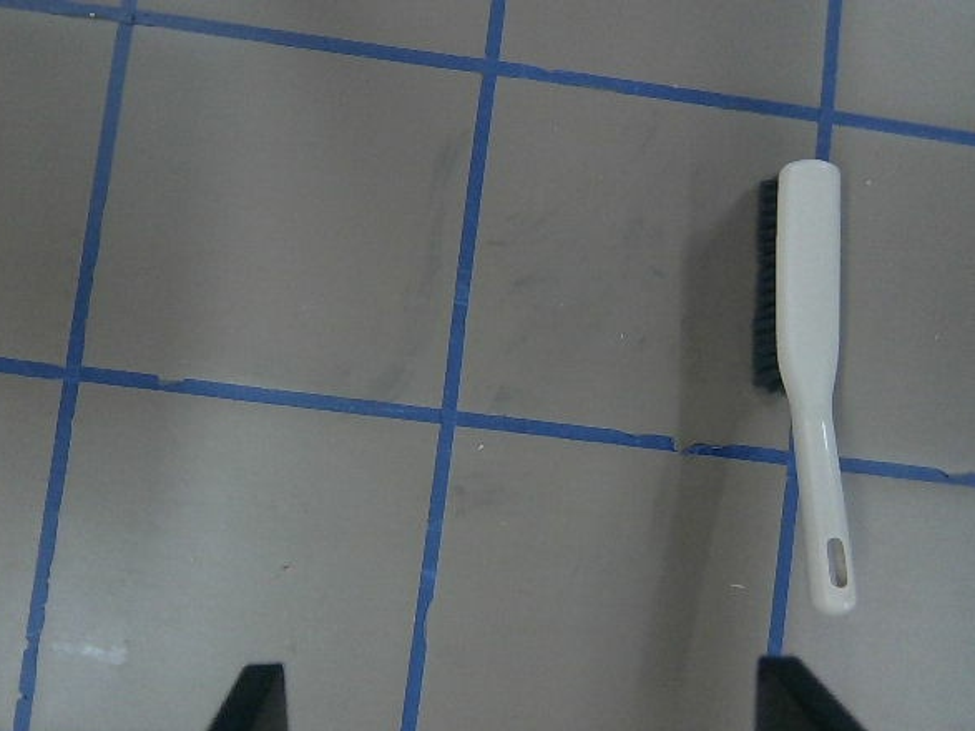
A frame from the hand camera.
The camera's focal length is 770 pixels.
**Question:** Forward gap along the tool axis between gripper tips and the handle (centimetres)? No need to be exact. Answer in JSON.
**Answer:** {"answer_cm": 29}

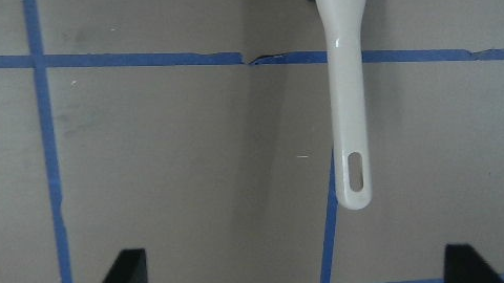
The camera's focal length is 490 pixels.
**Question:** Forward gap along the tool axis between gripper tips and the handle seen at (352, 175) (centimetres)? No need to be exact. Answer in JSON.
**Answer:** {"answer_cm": 18}

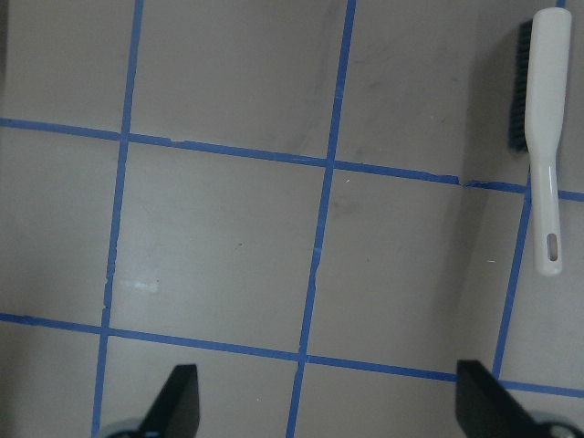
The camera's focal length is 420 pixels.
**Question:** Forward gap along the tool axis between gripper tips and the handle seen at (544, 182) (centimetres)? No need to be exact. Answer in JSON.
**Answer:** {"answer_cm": 29}

